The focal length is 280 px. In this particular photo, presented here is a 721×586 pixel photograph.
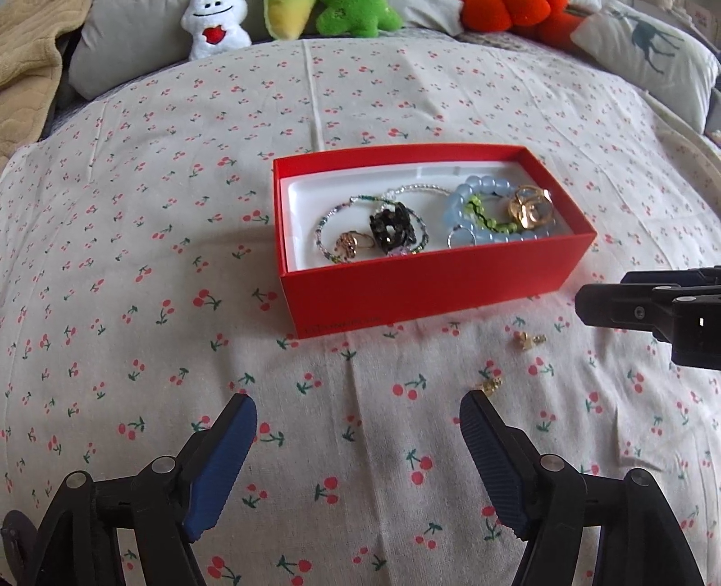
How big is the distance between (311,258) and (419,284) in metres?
0.056

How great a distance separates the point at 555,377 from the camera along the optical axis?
168 millimetres

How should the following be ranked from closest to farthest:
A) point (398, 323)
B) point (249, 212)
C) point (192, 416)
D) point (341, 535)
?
point (341, 535), point (192, 416), point (398, 323), point (249, 212)

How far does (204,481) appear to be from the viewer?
68mm

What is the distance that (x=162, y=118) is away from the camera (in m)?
0.312

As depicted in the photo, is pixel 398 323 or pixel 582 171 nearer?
pixel 398 323

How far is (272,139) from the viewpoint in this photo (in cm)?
28.6

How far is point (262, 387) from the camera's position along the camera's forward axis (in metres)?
0.164

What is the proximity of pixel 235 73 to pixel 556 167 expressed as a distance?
40.0cm

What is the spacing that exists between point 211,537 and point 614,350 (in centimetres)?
25.9

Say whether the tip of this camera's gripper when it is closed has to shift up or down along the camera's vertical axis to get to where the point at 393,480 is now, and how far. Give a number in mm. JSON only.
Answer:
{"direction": "down", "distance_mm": 48}

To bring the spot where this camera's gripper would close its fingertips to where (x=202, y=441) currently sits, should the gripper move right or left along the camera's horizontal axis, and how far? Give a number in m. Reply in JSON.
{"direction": "left", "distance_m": 0.045}

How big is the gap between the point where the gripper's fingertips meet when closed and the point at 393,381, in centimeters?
4.3

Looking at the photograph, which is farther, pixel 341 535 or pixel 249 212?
pixel 249 212

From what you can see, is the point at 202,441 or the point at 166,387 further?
the point at 166,387

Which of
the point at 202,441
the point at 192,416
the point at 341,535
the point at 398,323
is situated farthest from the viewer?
the point at 398,323

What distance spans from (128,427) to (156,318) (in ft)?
0.233

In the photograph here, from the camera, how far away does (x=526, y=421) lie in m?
0.156

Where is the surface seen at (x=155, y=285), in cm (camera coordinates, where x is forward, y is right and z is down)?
(19.5, -13.9, -1.3)

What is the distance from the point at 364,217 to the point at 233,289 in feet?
0.298

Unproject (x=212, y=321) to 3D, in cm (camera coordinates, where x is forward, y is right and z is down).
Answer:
(18.2, -8.7, 1.1)

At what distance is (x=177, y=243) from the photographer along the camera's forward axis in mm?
216

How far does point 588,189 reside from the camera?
0.260m

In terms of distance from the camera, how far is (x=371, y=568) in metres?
0.114

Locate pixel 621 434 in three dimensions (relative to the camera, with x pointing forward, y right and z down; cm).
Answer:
(13.8, 15.3, 7.6)

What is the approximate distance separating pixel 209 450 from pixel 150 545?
0.116 feet

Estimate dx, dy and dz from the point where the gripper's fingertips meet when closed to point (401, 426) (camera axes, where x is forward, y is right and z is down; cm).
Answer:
(2.6, 2.0, 2.6)
